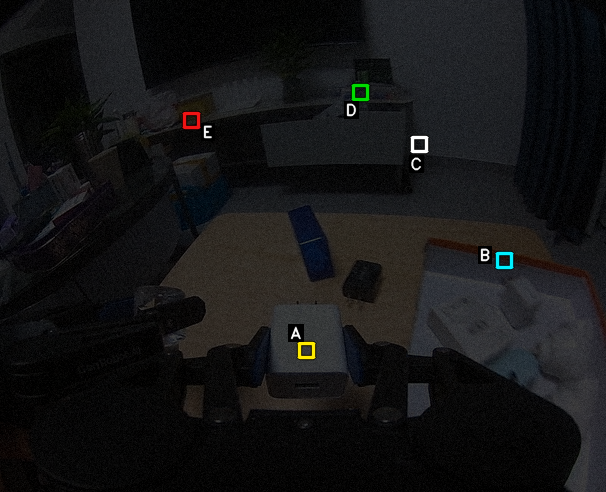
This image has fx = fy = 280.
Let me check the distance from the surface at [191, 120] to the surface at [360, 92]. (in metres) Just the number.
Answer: 0.923
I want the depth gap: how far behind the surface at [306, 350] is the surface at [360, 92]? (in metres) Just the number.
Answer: 0.985
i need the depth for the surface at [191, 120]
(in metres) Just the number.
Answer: 1.347
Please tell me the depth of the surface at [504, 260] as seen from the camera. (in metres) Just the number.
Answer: 0.268
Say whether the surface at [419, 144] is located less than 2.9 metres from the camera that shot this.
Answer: yes
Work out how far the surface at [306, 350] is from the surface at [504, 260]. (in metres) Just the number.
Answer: 0.275
